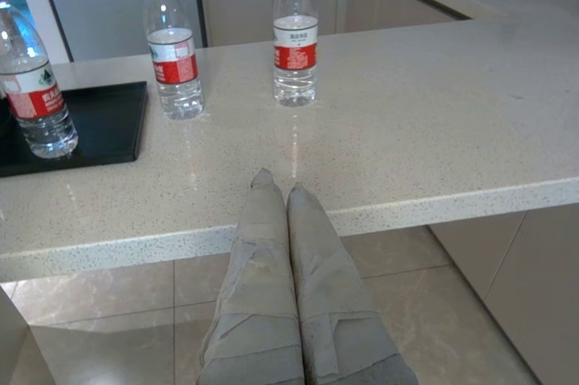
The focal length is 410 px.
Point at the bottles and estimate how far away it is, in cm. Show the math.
Pixel: (33, 88)
Opposite edges: (3, 88), (51, 66)
Apparent size = sqrt((51 - 3)^2 + (88 - 66)^2) = 53 px
True size: about 6.1 cm
Depth = focal length * true size / apparent size = 410 * 6.1 / 53 = 47.2 cm
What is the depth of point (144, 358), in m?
1.27
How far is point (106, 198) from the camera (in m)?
0.48
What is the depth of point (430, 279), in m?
1.42
